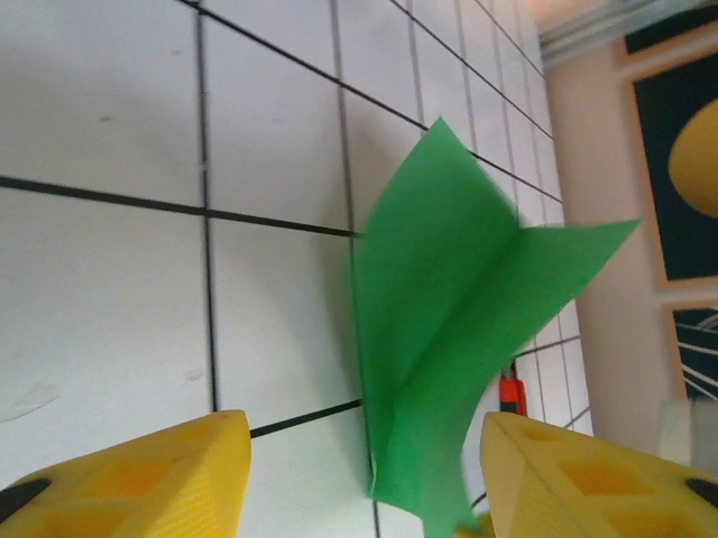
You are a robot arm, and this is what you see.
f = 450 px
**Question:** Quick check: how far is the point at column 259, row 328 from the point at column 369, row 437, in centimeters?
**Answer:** 10.0 centimeters

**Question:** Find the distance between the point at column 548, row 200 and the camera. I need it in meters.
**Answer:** 0.610 meters

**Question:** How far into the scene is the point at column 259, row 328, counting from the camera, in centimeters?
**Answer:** 21.1 centimeters

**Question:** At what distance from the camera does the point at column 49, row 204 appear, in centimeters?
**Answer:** 15.1 centimeters

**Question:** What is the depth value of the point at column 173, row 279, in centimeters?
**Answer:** 18.2 centimeters

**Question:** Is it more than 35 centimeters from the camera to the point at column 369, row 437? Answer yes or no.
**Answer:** no

